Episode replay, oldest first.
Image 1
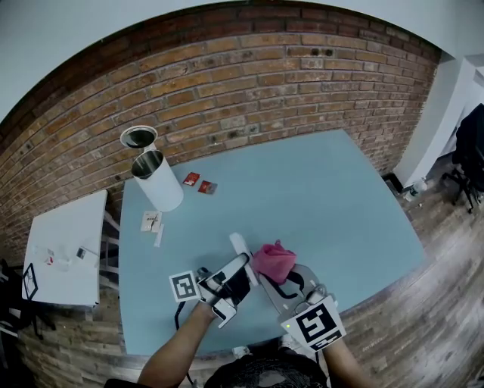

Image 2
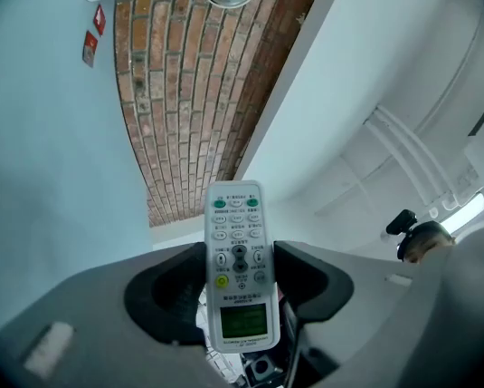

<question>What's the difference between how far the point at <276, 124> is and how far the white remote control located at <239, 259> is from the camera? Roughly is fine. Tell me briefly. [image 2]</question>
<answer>Around 56cm, I think.</answer>
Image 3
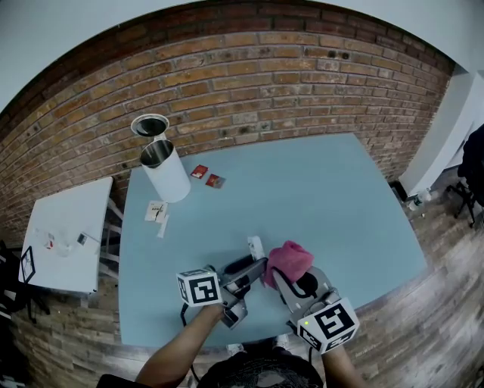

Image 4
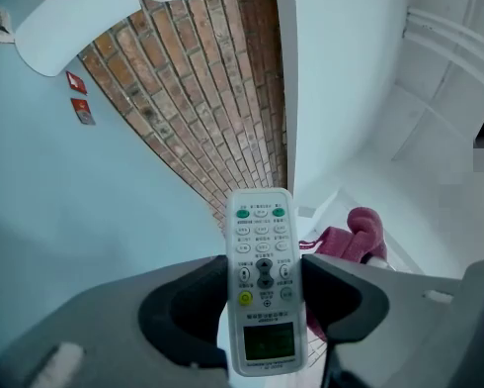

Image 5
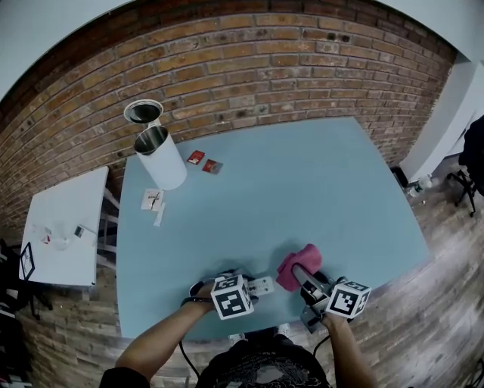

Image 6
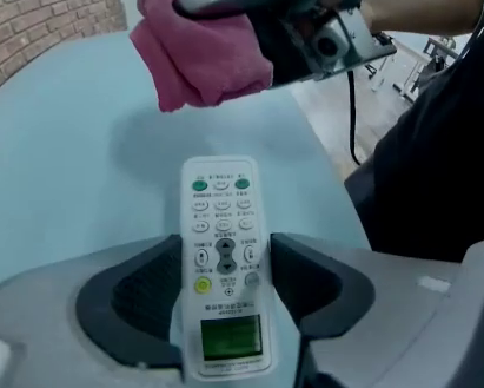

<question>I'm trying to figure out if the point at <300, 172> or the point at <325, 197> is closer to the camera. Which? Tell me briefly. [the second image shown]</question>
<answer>That would be the point at <300, 172>.</answer>
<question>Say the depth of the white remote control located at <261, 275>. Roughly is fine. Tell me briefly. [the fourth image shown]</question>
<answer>It's roughly 8cm from the lens.</answer>
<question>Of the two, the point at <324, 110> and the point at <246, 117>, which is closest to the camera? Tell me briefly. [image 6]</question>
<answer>Should be the point at <246, 117>.</answer>
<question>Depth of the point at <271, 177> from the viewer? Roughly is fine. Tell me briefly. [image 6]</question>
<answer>17cm or so.</answer>
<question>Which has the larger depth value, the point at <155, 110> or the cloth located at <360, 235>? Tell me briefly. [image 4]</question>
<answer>the point at <155, 110></answer>
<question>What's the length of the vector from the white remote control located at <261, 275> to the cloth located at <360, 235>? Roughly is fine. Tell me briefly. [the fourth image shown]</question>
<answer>Straight line: 8cm.</answer>
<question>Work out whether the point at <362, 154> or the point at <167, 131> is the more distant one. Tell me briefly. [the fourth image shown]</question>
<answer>The point at <362, 154> is further.</answer>
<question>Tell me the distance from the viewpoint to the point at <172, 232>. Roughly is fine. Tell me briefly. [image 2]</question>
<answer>The depth is 147cm.</answer>
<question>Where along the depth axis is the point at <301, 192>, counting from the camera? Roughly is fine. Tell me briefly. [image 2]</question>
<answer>Looks like 254cm.</answer>
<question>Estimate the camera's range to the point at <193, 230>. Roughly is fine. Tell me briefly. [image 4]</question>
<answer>Its depth is about 52cm.</answer>
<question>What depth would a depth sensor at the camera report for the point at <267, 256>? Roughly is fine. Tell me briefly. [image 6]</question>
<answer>The camera is 10cm from the point at <267, 256>.</answer>
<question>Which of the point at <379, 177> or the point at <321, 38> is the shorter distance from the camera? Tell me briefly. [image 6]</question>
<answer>The point at <321, 38> is nearer.</answer>
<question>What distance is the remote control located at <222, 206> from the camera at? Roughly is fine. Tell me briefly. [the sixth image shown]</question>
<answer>10cm or so.</answer>
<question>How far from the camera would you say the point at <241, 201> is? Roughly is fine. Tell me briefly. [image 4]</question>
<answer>Somewhere near 10cm.</answer>
